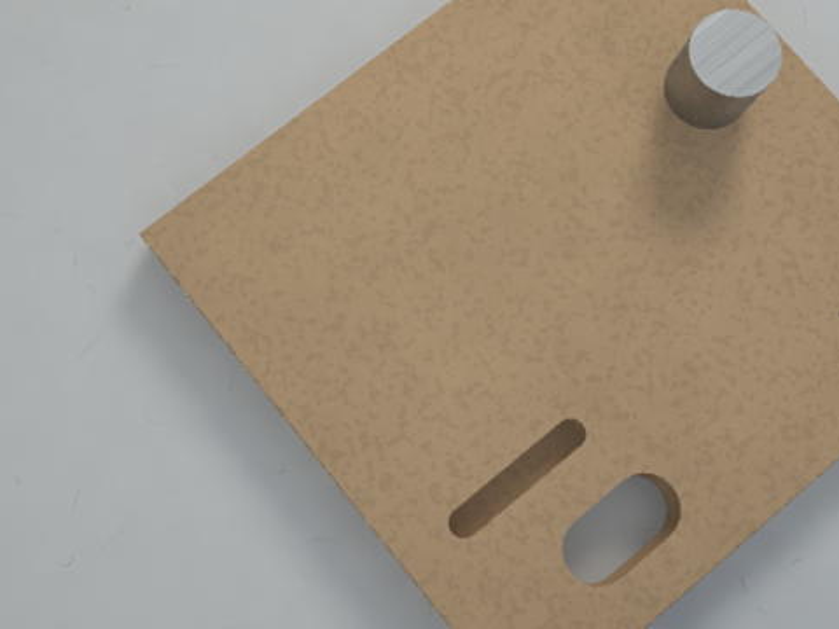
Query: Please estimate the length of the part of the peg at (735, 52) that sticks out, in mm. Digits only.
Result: 29
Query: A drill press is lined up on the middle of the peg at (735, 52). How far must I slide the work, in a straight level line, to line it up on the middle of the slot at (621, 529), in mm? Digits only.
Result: 151
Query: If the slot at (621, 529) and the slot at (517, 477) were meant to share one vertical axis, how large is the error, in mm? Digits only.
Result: 36
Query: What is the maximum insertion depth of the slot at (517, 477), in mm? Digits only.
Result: 10
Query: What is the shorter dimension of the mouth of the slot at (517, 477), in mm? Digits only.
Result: 10
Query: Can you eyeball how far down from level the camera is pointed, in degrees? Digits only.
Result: 79
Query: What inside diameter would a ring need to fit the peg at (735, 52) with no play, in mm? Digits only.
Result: 29
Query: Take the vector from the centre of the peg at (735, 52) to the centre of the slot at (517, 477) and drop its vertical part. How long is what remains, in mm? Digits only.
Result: 147
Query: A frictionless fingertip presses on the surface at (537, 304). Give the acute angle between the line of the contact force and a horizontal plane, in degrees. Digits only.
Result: 90
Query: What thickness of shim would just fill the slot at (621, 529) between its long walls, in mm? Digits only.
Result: 22
